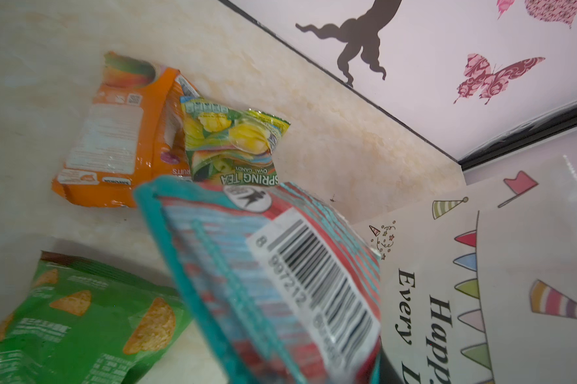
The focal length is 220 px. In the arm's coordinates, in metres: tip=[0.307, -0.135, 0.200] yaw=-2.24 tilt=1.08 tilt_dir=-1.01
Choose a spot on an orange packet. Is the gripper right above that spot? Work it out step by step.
Orange packet: at (120, 134)
Going straight down, the gripper lands at: (213, 308)
Error right in the picture ≈ -0.121 m
Error up in the picture ≈ 0.135 m
Picture right, in the arm's axes = (cos(yaw), sin(yaw)) = (cos(-2.24), sin(-2.24)) = (-0.620, -0.784)
Picture up, in the arm's axes = (-sin(yaw), cos(yaw)) = (0.784, -0.620)
Move = error right * picture right + error up * picture up = -0.121 * (-0.620, -0.784) + 0.135 * (0.784, -0.620) = (0.181, 0.011) m
Goal = tip + move = (0.307, -0.135) + (0.181, 0.011) = (0.488, -0.124) m
Length of the move = sqrt(0.181^2 + 0.011^2) = 0.181 m
Lined up (within 0.02 m)? 0.181 >= 0.02, so no
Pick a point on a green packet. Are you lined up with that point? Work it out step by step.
Green packet: at (80, 324)
Going straight down, the gripper lands at: (213, 308)
Error right in the picture ≈ -0.091 m
Error up in the picture ≈ -0.009 m
Picture right, in the arm's axes = (cos(yaw), sin(yaw)) = (cos(-2.24), sin(-2.24)) = (-0.620, -0.784)
Picture up, in the arm's axes = (-sin(yaw), cos(yaw)) = (0.784, -0.620)
Move = error right * picture right + error up * picture up = -0.091 * (-0.620, -0.784) + (-0.009) * (0.784, -0.620) = (0.049, 0.077) m
Goal = tip + move = (0.307, -0.135) + (0.049, 0.077) = (0.356, -0.058) m
Length of the move = sqrt(0.049^2 + 0.077^2) = 0.091 m
Lined up (within 0.02 m)? 0.091 >= 0.02, so no
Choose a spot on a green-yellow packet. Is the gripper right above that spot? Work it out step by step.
Green-yellow packet: at (233, 141)
Going straight down, the gripper lands at: (213, 308)
Error right in the picture ≈ -0.026 m (measured parallel to the ground, though from here the point appears right of the landing spot)
Error up in the picture ≈ 0.148 m
Picture right, in the arm's axes = (cos(yaw), sin(yaw)) = (cos(-2.24), sin(-2.24)) = (-0.620, -0.784)
Picture up, in the arm's axes = (-sin(yaw), cos(yaw)) = (0.784, -0.620)
Move = error right * picture right + error up * picture up = -0.026 * (-0.620, -0.784) + 0.148 * (0.784, -0.620) = (0.132, -0.071) m
Goal = tip + move = (0.307, -0.135) + (0.132, -0.071) = (0.439, -0.206) m
Length of the move = sqrt(0.132^2 + (-0.071)^2) = 0.150 m
Lined up (within 0.02 m)? 0.150 >= 0.02, so no
